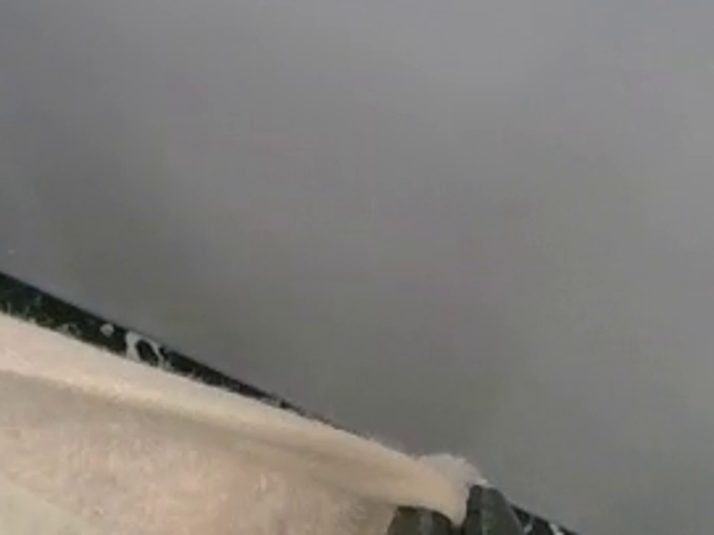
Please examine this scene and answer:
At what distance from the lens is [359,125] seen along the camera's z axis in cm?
34.2

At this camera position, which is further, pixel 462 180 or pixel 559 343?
pixel 559 343

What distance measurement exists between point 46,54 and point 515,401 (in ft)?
0.73

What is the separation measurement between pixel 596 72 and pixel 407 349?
0.584 ft

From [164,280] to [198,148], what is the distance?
0.344ft

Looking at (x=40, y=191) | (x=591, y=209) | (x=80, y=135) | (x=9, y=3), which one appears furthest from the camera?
(x=40, y=191)

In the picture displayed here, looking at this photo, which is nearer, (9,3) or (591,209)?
(591,209)

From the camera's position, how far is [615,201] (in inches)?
12.33

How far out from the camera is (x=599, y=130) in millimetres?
296

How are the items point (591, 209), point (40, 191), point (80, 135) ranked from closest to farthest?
1. point (591, 209)
2. point (80, 135)
3. point (40, 191)

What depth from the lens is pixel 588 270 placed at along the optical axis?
0.34 metres

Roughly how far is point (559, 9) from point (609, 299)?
0.11m

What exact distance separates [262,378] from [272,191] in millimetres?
147

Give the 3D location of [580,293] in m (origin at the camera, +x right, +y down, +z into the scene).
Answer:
(0.078, 0.009, 0.353)

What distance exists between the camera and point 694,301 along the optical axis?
0.33 meters

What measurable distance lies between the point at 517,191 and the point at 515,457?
170mm

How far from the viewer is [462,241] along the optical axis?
14.21 inches

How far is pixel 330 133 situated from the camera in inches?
13.81

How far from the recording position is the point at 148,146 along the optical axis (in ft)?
1.33

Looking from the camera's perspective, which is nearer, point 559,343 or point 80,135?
point 559,343

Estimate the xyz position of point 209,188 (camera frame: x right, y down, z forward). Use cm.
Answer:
(-5.5, -2.9, 40.8)

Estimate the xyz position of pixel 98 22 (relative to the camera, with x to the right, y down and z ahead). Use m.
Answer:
(-0.085, -0.080, 0.364)

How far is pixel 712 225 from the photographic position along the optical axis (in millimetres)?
302
